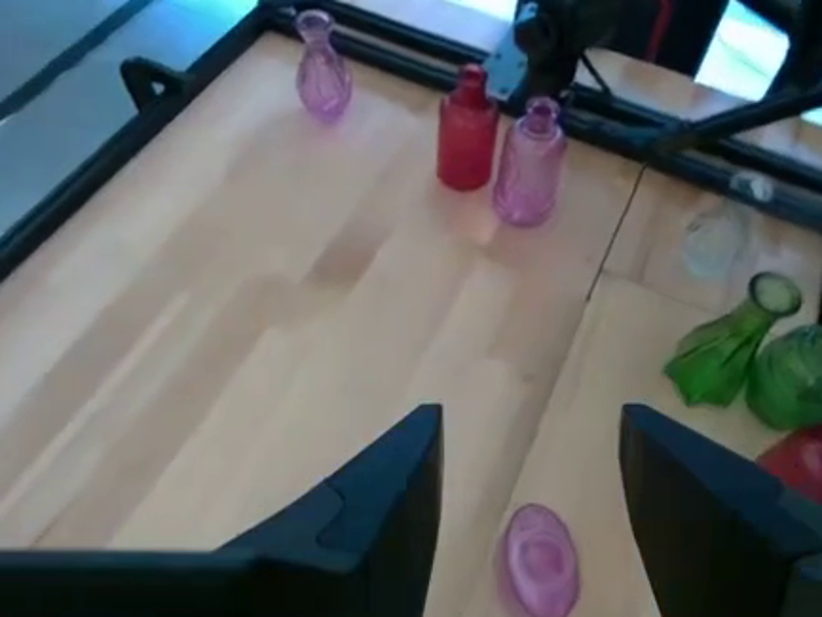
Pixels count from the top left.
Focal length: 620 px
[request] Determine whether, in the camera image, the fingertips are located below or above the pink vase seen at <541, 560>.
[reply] above
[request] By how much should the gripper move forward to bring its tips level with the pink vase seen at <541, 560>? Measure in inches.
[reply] 7.4 inches
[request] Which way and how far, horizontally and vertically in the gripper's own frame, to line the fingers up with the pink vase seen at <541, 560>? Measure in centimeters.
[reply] 3.0 centimeters right / 19.6 centimeters down
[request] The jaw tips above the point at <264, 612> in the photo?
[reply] yes
